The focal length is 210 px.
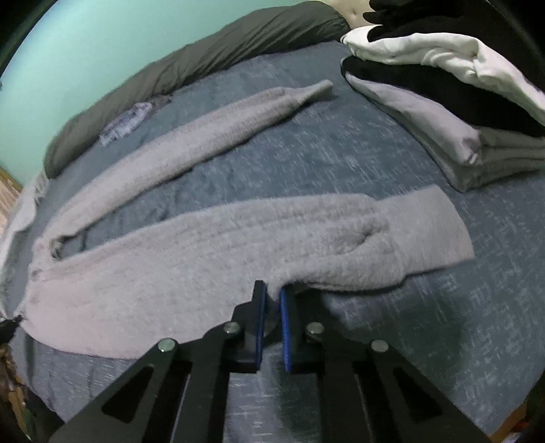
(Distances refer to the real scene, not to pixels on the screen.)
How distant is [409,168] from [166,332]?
0.941ft

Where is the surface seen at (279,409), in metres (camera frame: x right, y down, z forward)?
(0.006, 0.120, 0.104)

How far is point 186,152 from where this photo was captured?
11.87 inches

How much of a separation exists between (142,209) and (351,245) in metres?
0.302

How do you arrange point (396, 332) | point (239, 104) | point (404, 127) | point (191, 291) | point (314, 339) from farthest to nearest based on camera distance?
point (239, 104) → point (404, 127) → point (191, 291) → point (396, 332) → point (314, 339)

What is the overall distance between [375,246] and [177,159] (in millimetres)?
308

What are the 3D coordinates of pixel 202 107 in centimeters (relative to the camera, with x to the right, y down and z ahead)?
(-17.5, -32.3, 44.8)

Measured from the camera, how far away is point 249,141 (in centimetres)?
29.7

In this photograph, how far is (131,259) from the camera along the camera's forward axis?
0.226 metres

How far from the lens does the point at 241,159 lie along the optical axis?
27.7cm

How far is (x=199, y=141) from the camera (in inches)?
12.25

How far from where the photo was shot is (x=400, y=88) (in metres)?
0.179

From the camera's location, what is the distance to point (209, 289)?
0.168 meters

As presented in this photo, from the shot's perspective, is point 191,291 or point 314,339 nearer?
point 314,339

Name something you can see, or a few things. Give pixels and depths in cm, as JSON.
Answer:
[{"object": "trousers", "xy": [221, 245], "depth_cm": 19.1}]

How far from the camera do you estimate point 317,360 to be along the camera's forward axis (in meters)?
0.062

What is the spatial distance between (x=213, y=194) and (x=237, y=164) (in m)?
0.056
